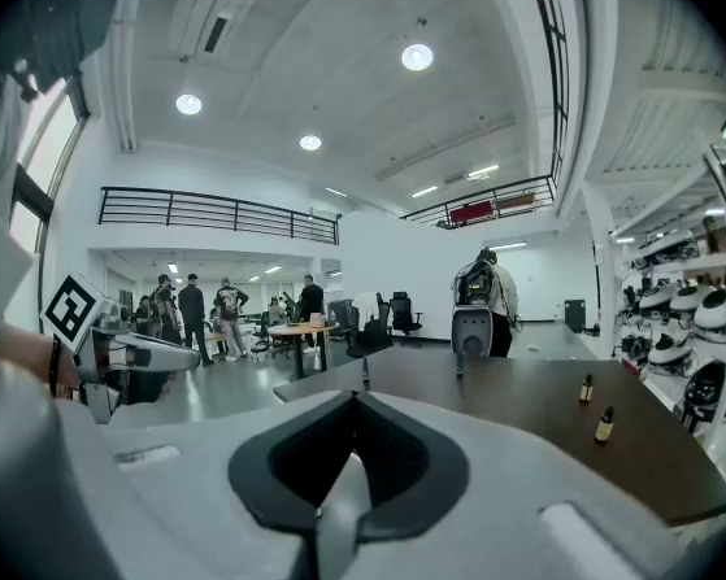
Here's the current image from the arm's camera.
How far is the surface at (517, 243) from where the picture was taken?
Approximately 453.2 centimeters
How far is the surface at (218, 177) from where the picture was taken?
Approximately 371.9 centimeters
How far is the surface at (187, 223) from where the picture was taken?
Approximately 322.7 centimeters
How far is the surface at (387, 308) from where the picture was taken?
Approximately 266.7 centimeters
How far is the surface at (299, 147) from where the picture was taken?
Approximately 507.1 centimeters
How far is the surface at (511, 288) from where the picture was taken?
Approximately 137.3 centimeters
